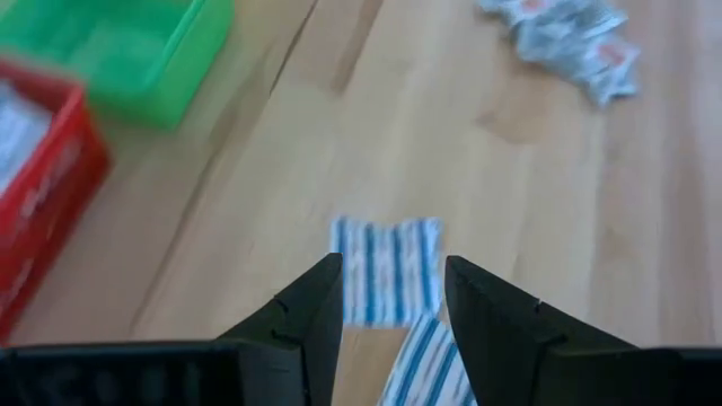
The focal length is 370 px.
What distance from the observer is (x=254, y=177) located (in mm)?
214

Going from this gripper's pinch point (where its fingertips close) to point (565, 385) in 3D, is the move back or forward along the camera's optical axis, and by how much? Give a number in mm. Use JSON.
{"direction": "back", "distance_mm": 56}

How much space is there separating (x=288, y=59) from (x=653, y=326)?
0.913ft

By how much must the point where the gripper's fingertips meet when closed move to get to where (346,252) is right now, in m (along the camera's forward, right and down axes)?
(0.095, -0.020, 0.006)

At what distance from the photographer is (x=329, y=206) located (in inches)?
8.39

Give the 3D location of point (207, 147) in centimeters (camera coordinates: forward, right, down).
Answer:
(21.7, -9.4, -3.5)

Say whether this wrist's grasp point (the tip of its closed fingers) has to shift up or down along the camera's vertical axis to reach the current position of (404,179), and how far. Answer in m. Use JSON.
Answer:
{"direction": "up", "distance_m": 0.035}

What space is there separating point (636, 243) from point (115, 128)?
0.325 metres

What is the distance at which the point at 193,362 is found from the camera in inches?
1.39

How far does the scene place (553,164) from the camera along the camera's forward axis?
23.9cm

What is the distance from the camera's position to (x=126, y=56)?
9.05 inches

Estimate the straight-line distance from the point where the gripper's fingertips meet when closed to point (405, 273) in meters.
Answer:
0.096

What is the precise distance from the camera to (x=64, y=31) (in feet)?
0.757

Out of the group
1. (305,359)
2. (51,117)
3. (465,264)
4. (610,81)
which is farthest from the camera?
(610,81)

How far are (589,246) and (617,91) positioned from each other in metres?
0.123

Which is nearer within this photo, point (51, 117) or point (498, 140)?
point (51, 117)

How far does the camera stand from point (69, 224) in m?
0.189

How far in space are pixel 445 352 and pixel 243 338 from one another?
15.7 centimetres

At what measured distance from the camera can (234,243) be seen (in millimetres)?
201

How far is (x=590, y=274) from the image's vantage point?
0.216 m

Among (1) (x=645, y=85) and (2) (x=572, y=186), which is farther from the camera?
(1) (x=645, y=85)

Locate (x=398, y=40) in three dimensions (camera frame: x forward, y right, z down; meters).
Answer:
(0.260, 0.025, -0.119)

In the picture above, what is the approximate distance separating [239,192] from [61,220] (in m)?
0.086

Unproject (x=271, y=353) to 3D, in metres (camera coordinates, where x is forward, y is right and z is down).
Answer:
(0.047, -0.012, 0.019)

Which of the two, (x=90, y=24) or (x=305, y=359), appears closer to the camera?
(x=305, y=359)

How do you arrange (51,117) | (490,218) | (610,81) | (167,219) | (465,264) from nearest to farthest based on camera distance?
(465,264) → (51,117) → (167,219) → (490,218) → (610,81)

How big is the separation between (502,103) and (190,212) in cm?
21.2
